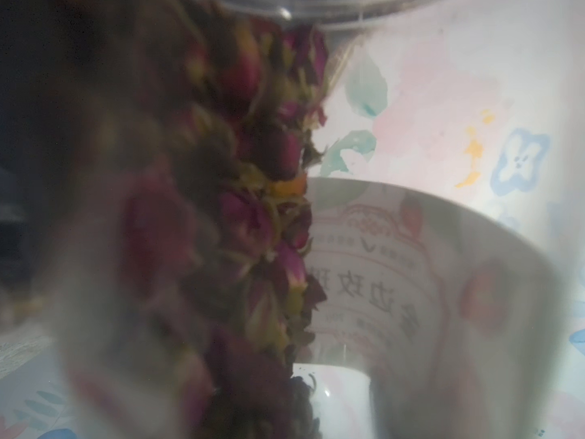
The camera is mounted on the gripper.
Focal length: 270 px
camera depth of the point at 256,365: 7 cm
Distance (the point at 424,66, the point at 256,365): 30 cm
the point at 364,360 camera distance: 22 cm
Euclidean distance the point at 489,92 to the point at 364,360: 26 cm
nearest pick (the point at 347,376, the point at 424,66): the point at 424,66
the point at 489,92 range from camera: 26 cm
the point at 531,145 distance from lens: 26 cm
the point at 469,151 observed depth: 28 cm
